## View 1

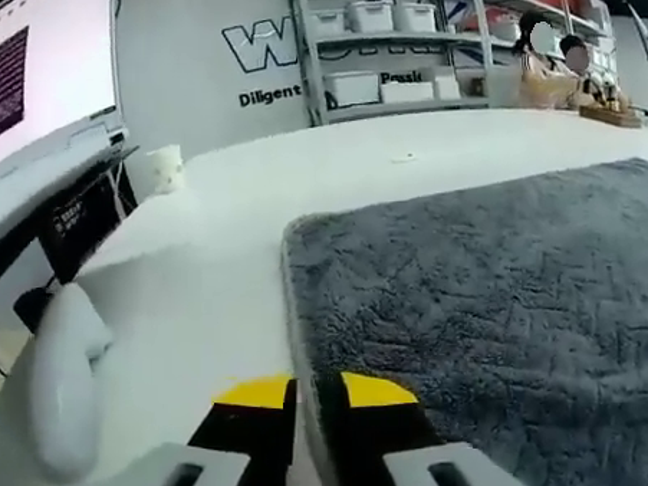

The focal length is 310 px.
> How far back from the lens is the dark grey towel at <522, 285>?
roughly 0.16m
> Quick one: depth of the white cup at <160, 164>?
roughly 0.50m
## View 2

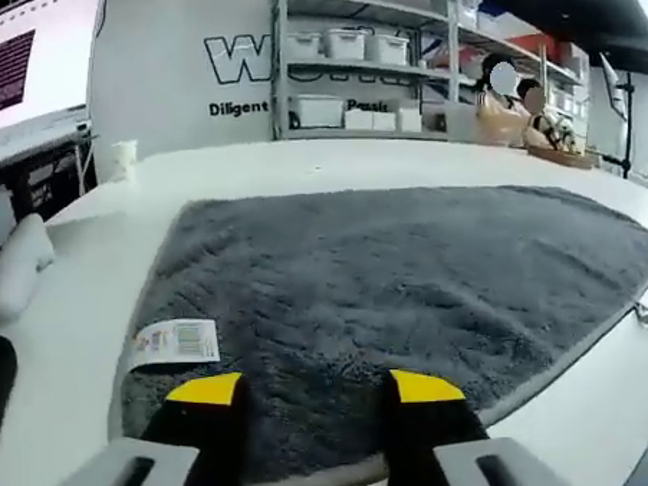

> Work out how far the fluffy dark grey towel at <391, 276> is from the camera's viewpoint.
roughly 0.20m
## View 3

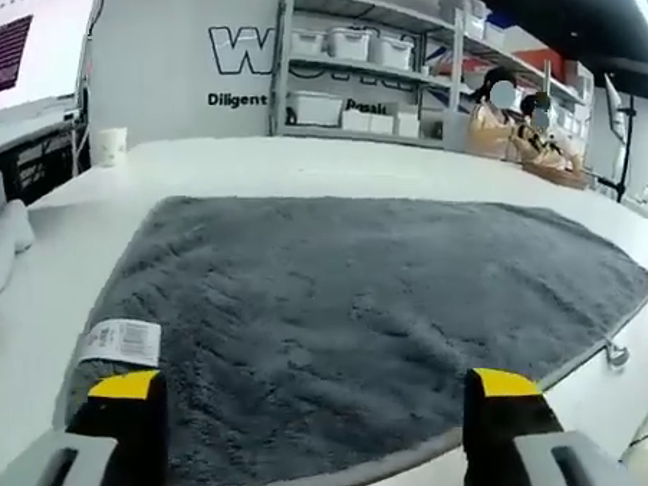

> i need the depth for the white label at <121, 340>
roughly 0.13m
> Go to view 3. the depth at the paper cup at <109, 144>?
roughly 0.52m
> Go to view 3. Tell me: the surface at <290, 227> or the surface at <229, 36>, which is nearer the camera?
the surface at <290, 227>
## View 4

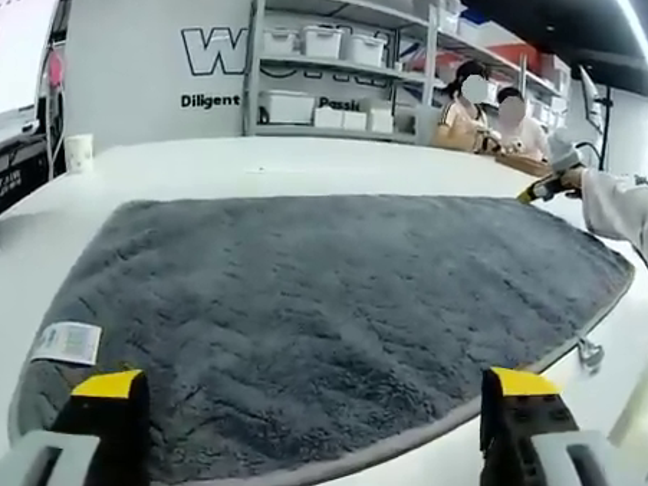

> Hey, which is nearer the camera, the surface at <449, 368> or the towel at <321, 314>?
the surface at <449, 368>
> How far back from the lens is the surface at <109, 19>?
roughly 1.59m
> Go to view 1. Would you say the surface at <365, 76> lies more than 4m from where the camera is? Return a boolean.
false
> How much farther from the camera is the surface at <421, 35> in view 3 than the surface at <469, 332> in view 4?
2.40m
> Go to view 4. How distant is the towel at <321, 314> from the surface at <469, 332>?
roughly 0.10m
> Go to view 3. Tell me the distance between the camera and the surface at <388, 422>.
roughly 0.11m
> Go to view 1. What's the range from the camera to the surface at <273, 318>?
roughly 0.17m
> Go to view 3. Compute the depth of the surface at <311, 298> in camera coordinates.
roughly 0.19m
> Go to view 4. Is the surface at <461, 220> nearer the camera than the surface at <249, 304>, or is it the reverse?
the surface at <249, 304>
